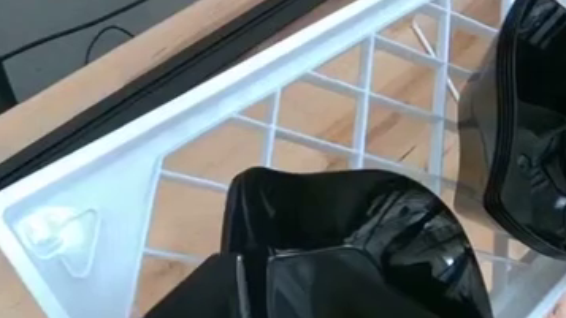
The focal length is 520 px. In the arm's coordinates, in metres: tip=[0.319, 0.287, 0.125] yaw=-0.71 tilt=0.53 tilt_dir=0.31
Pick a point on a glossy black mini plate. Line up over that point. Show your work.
Glossy black mini plate: pixel (352, 274)
Where the gripper would land: (258, 278)
Gap right in the image ≈ 0.008 m
Gap up in the image ≈ 0.003 m
Image right, in the arm's axes = (cos(yaw), sin(yaw)) = (cos(-0.71), sin(-0.71)) = (0.758, -0.652)
Image up, in the arm's axes = (-sin(yaw), cos(yaw)) = (0.652, 0.758)
Move = gap right * image right + gap up * image up = 0.008 * (0.758, -0.652) + 0.003 * (0.652, 0.758) = (0.008, -0.003) m
New position = tip + move = (0.319, 0.287) + (0.008, -0.003) = (0.327, 0.284) m
Length of the move = sqrt(0.008^2 + (-0.003)^2) = 0.009 m
Already lined up (within 0.02 m)? 0.009 < 0.02, so yes
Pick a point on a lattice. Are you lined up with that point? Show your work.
Lattice: pixel (352, 92)
Where the gripper would land: (258, 278)
Gap right in the image ≈ 0.059 m
Gap up in the image ≈ 0.065 m
Image right, in the arm's axes = (cos(yaw), sin(yaw)) = (cos(-0.71), sin(-0.71)) = (0.758, -0.652)
Image up, in the arm's axes = (-sin(yaw), cos(yaw)) = (0.652, 0.758)
Move = gap right * image right + gap up * image up = 0.059 * (0.758, -0.652) + 0.065 * (0.652, 0.758) = (0.087, 0.011) m
New position = tip + move = (0.319, 0.287) + (0.087, 0.011) = (0.406, 0.298) m
Length of the move = sqrt(0.087^2 + 0.011^2) = 0.088 m
Lined up (within 0.02 m)? 0.088 >= 0.02, so no
